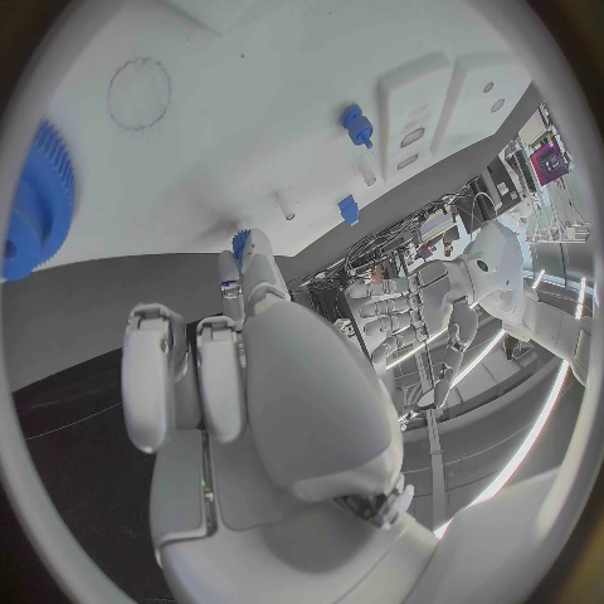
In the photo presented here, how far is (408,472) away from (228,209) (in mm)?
3606

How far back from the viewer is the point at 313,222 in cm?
19.8

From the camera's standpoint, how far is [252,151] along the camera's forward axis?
7.4 centimetres

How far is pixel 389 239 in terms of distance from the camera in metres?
0.527

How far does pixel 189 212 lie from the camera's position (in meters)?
0.086

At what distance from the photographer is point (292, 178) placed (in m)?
0.109

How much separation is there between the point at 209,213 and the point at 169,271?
7.1 cm

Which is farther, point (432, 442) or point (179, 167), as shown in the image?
point (432, 442)

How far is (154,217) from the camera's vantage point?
0.071m

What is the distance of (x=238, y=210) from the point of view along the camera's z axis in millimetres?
112

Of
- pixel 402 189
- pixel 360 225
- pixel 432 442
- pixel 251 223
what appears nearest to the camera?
pixel 251 223

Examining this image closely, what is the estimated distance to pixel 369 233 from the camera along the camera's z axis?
0.428 metres

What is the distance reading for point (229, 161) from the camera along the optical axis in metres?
0.072

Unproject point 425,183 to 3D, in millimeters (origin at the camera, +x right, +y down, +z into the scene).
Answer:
(240, -178, 233)

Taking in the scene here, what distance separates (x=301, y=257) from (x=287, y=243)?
105mm

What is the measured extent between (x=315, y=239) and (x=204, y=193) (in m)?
0.197

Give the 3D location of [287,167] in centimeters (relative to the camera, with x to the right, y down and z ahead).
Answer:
(-0.6, -7.0, 9.7)

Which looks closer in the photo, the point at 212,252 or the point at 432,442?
the point at 212,252

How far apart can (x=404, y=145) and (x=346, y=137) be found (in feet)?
0.193

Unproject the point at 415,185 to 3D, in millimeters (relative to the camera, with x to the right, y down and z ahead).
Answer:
(208, -164, 228)

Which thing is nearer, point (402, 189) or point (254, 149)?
point (254, 149)

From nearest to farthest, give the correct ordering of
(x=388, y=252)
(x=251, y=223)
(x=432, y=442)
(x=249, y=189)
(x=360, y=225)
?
(x=249, y=189)
(x=251, y=223)
(x=360, y=225)
(x=388, y=252)
(x=432, y=442)

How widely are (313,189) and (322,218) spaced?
66 mm
